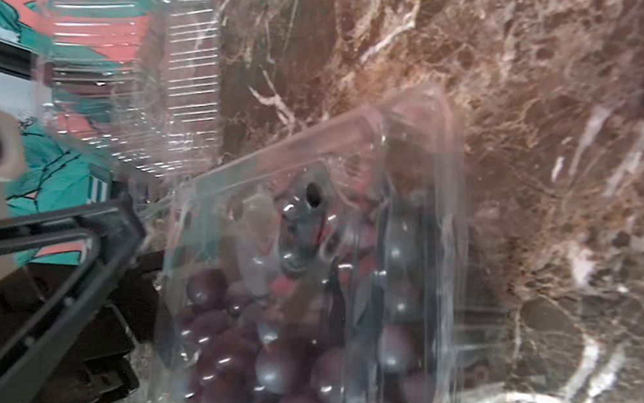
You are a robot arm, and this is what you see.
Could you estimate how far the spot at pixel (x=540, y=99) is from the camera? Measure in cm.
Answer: About 16.2 centimetres
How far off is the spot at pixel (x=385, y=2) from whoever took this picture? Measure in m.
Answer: About 0.252 metres
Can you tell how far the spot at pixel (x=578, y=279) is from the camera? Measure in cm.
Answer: About 13.6 centimetres
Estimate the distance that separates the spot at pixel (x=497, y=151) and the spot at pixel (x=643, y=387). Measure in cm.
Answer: About 9.9 centimetres
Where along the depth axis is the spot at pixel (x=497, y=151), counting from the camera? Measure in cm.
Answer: About 17.4 centimetres
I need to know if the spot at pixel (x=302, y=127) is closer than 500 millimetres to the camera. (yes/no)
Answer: Yes
